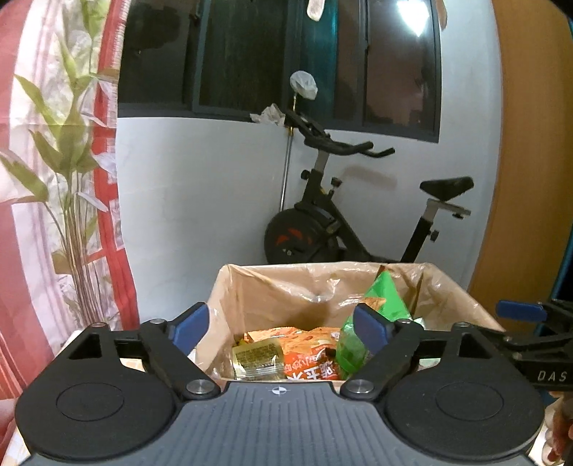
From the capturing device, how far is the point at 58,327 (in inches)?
15.21

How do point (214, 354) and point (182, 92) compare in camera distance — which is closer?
point (214, 354)

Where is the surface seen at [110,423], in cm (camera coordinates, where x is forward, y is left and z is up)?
(3.8, 3.8, -4.1)

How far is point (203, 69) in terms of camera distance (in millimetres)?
1170

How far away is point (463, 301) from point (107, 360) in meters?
0.343

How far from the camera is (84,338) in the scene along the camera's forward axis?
72 mm

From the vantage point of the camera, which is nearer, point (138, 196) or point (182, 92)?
point (138, 196)

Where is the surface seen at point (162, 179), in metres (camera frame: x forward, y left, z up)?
(1.026, 0.509, 0.227)

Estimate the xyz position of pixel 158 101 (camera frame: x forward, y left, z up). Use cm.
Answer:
(105.3, 58.6, 61.4)

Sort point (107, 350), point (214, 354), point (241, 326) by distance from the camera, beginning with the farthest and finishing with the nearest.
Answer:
1. point (241, 326)
2. point (214, 354)
3. point (107, 350)

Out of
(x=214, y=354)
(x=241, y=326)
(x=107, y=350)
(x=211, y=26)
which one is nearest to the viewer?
(x=107, y=350)

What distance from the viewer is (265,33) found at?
1.410 metres

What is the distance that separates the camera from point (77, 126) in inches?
16.57

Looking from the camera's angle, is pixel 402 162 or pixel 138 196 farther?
pixel 402 162

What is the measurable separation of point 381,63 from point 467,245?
43.98 inches

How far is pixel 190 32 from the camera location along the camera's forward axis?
104.4 cm

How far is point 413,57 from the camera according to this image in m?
1.152

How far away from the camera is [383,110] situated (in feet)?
4.460

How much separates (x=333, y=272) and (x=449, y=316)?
16.5 cm

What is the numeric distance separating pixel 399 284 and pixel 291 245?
1.095m

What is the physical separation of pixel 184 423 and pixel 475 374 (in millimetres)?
75

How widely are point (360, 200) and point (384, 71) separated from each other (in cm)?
78.7

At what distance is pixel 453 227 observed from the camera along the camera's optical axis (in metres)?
1.140
